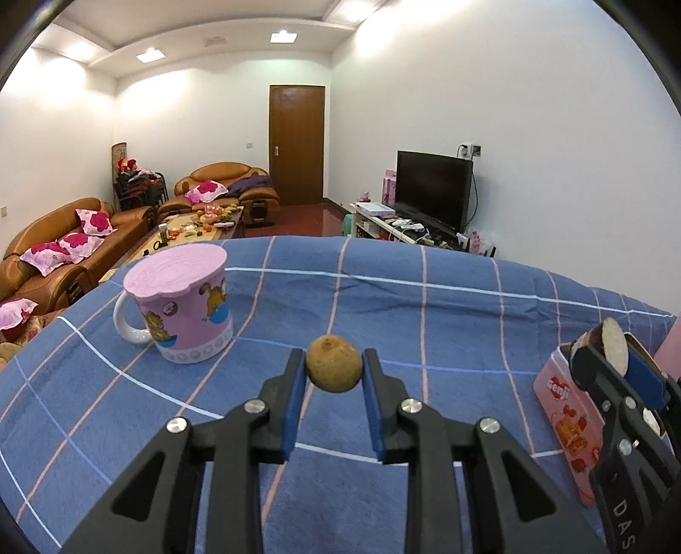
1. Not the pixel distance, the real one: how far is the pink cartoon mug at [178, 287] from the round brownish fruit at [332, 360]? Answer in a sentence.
The real-world distance between the pink cartoon mug at [178, 287] and the round brownish fruit at [332, 360] is approximately 5.3 in.
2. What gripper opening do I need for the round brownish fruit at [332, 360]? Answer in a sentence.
The physical width of the round brownish fruit at [332, 360] comes out to 0.9 in.
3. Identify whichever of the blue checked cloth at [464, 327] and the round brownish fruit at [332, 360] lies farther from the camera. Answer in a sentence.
Between the blue checked cloth at [464, 327] and the round brownish fruit at [332, 360], the object deeper in the scene is the blue checked cloth.
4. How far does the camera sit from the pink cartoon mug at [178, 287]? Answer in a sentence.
The pink cartoon mug at [178, 287] appears at a camera distance of 6.6 in.
